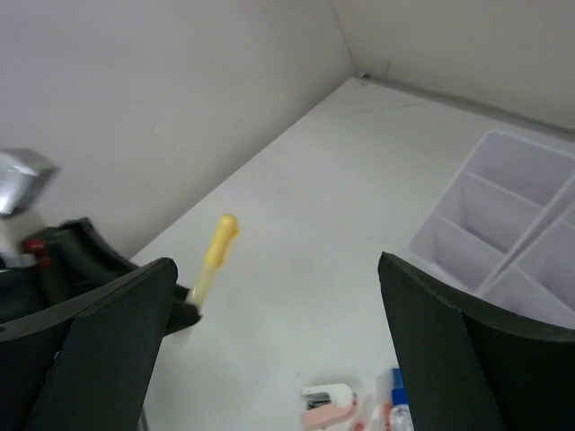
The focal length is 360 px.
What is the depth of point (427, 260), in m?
0.445
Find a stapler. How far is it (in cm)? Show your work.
Position in the image: (330, 403)
Edge pixels: (306, 409), (356, 403)
Apparent size = √((356 - 306)² + (409 - 403)²) = 50 px
Physical size ≈ 5.6 cm
Depth = focal length × physical size / apparent size = 360 × 5.6 / 50 = 40.3 cm
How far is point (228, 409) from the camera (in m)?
0.453
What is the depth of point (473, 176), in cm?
37.7
